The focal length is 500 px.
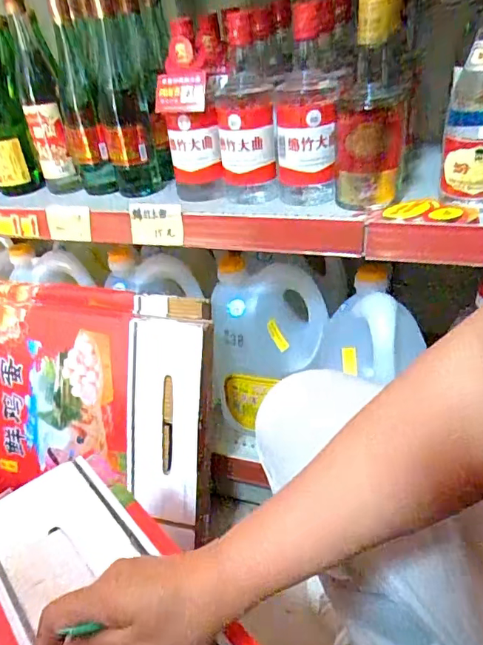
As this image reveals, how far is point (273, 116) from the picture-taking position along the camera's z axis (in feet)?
2.053

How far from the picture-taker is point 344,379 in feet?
1.658

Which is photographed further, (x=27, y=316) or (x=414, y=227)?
(x=27, y=316)

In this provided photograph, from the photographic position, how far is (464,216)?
57.0 centimetres

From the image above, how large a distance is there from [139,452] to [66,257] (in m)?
0.364

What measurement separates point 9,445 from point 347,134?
67.0 centimetres

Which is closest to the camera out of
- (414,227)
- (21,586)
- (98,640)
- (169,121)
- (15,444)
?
(98,640)

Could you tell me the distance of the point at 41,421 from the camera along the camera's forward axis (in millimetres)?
739

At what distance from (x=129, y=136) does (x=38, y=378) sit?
381 mm

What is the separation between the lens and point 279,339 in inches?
29.65

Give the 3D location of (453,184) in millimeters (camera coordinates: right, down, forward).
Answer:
(246, -159, 591)

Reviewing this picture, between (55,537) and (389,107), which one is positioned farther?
(389,107)

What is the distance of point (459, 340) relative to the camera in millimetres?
291

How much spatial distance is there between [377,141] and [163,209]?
0.290 meters

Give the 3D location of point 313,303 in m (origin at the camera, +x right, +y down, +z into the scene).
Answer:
(0.106, -0.027, 0.739)

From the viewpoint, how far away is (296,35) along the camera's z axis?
2.207 feet

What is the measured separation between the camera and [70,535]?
42.6 centimetres

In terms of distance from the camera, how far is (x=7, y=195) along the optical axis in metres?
0.841

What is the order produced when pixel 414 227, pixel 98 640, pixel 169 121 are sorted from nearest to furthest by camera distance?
pixel 98 640 → pixel 414 227 → pixel 169 121

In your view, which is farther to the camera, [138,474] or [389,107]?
[138,474]

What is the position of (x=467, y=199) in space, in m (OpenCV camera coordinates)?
(0.262, -0.142, 0.593)

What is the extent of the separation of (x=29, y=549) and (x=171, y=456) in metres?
0.291

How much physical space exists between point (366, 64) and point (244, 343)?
15.73 inches
